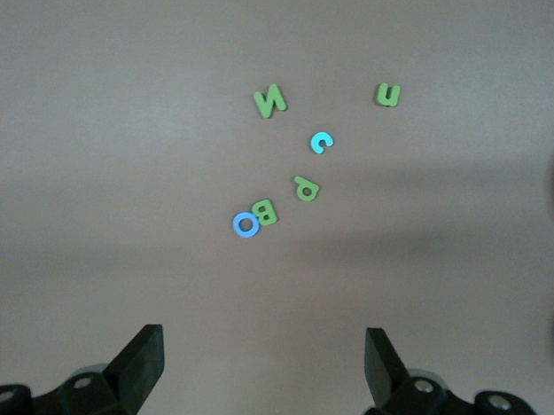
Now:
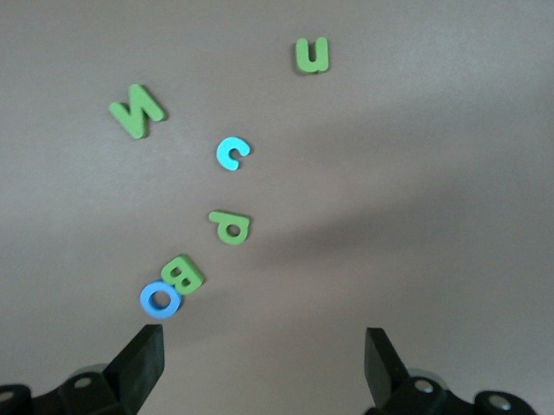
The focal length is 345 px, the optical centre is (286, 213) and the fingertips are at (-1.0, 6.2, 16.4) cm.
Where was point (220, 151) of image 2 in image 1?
[314, 139]
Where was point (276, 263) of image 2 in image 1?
[327, 221]
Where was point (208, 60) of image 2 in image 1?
[322, 81]
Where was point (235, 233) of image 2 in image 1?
[307, 193]
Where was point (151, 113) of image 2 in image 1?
[278, 104]
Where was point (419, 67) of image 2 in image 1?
[453, 119]
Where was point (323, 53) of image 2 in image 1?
[395, 95]
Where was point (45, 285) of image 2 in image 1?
[174, 196]
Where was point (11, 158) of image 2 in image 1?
[181, 109]
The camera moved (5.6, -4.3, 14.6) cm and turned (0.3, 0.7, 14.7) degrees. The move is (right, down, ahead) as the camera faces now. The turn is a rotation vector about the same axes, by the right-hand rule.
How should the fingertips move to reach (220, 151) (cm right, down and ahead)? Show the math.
In image 1: (314, 139)
Lens distortion: small
Corrected for the turn = (314, 139) rotated by (-0.3, -0.7, -14.7) degrees = (290, 137)
Shift in x = 290 − 220 = 70 px
Pixels from centre = 290 − 286 = 4 px
Depth = (focal length × move right − pixels from centre × move ahead) / shift = (345 × 5.6 − 4 × 14.6) / 70 = (1932 − 58.4) / 70 = 1873.6 / 70 = 26.8 cm
Right of the camera = (x − centre x) × depth / focal length = (220 − 286) × 26.8 / 345 = -5.1 cm
Down from the camera = (y − centre y) × depth / focal length = (151 − 213) × 26.8 / 345 = -4.8 cm
From the fingertips = (right, down, depth) − fingertips = (-5.1, -4.8, 26.8) − (-1.0, 6.2, 16.4) = (-4.1, -11.0, 10.4) cm
Between the fingers? no
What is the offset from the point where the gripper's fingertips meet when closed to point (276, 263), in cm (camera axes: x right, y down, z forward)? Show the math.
In image 1: (327, 221)
Lens distortion: small
Corrected for the turn = (327, 221) rotated by (-0.3, -0.7, -14.7) degrees = (324, 213)
Shift in y = 213 − 263 = -50 px
Pixels from centre = 213 − 213 = 0 px
Depth = (focal length × move down − pixels from centre × move ahead) / shift = (345 × (-4.3) − 0 × 14.6) / (-50) = (-1483.5 − 0) / (-50) = -1483.5 / (-50) = 29.7 cm
Right of the camera = (x − centre x) × depth / focal length = (276 − 286) × 29.7 / 345 = -0.9 cm
Down from the camera = (y − centre y) × depth / focal length = (263 − 213) × 29.7 / 345 = 4.3 cm
From the fingertips = (right, down, depth) − fingertips = (-0.9, 4.3, 29.7) − (-1.0, 6.2, 16.4) = (0.1, -1.9, 13.3) cm
Between the fingers? no
